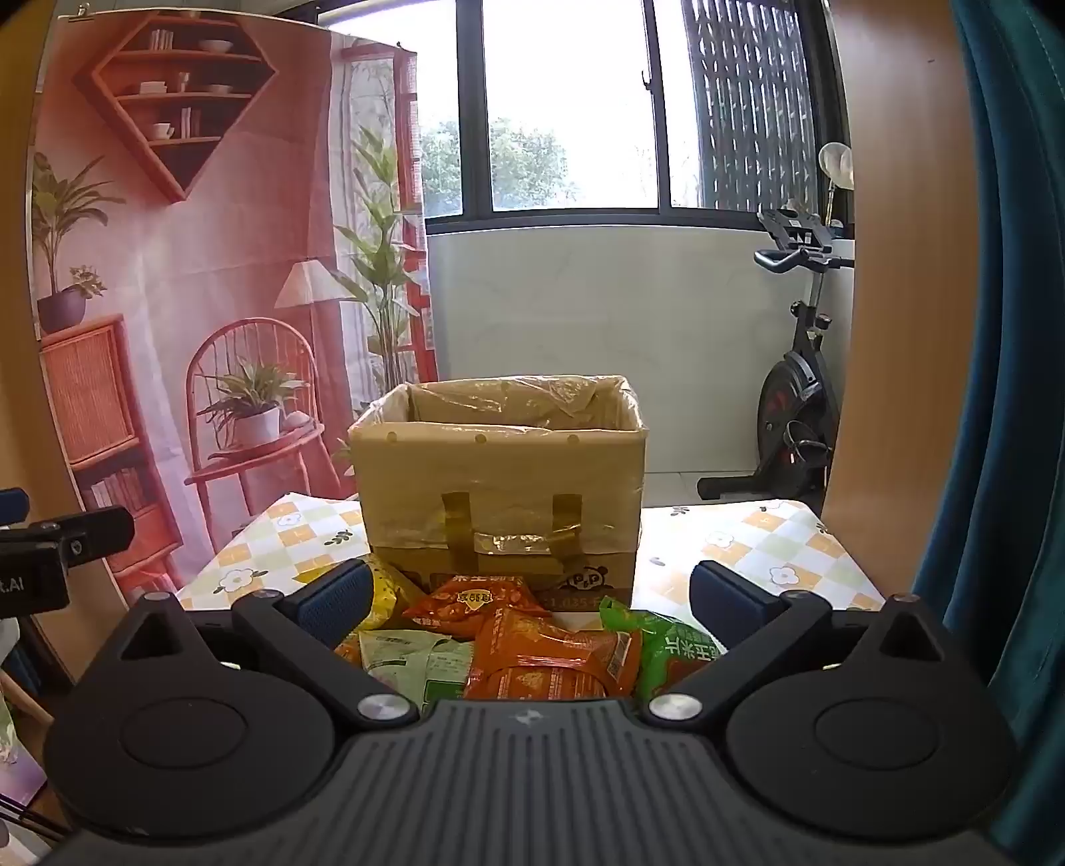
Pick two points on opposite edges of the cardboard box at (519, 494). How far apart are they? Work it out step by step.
Real size ~ 28.7 cm
Opposite edges: (359, 494), (641, 494)
Size in pixels = 641 - 359 = 282 px
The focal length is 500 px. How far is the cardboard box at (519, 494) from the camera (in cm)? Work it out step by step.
Distance = focal length * real size / size in pixels = 500 * 28.7 / 282 = 50.9 cm
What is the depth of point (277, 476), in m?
1.216
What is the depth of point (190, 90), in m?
0.743
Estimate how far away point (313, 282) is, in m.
1.216
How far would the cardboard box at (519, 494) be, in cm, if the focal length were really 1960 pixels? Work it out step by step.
Distance = focal length * real size / size in pixels = 1960 * 28.7 / 282 = 199.5 cm
